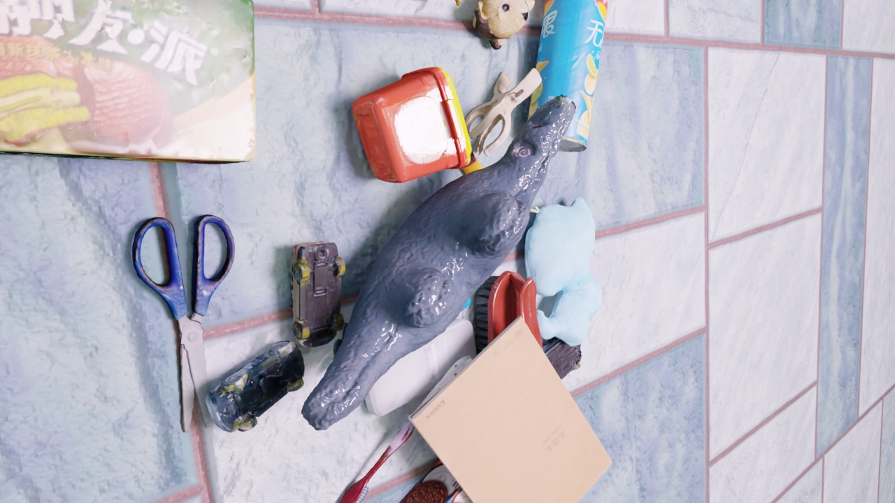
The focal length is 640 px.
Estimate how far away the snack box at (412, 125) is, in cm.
56.6
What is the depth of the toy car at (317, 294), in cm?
54.1
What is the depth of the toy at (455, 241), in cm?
56.3
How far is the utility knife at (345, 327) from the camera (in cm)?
60.6
